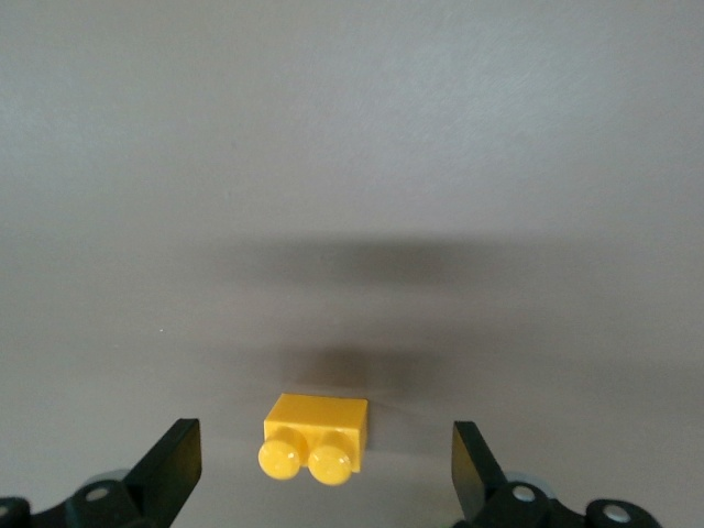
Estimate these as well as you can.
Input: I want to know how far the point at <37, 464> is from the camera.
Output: About 35.5 centimeters
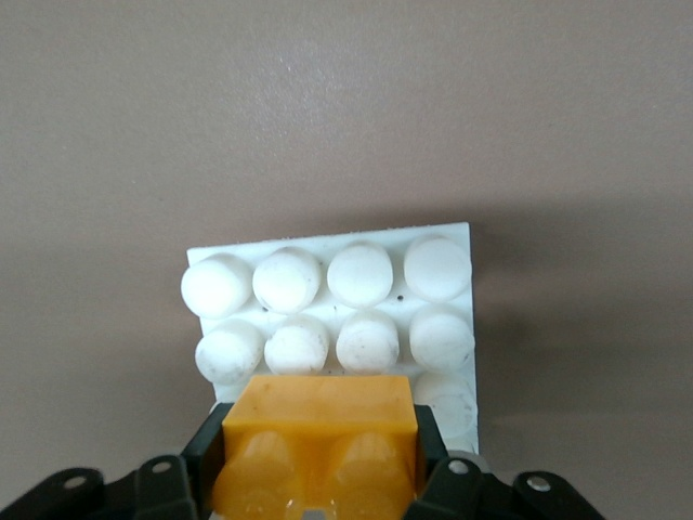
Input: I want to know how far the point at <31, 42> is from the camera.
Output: About 18.1 centimeters
